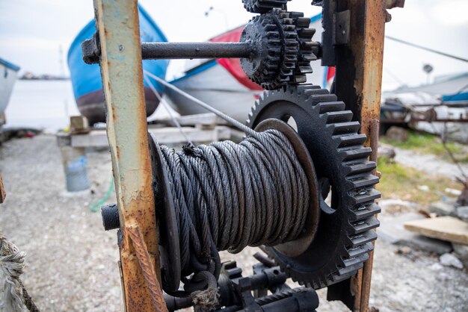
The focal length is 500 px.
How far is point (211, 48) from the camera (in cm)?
118.3
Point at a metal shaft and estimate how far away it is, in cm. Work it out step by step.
Pixel: (195, 50)
Opposite edges: (141, 50), (253, 50)
Apparent size = 253 - 141 = 112 px
True size ≈ 26.4 cm
Distance = focal length * true size / apparent size = 500 * 26.4 / 112 = 117.9 cm
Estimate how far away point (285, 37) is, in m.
1.18
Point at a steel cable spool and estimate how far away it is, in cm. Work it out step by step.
Pixel: (232, 201)
Opposite edges: (161, 239), (311, 161)
Apparent size = sqrt((311 - 161)^2 + (239 - 161)^2) = 169 px
True size ≈ 39.8 cm
Distance = focal length * true size / apparent size = 500 * 39.8 / 169 = 117.8 cm
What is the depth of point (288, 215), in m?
1.21
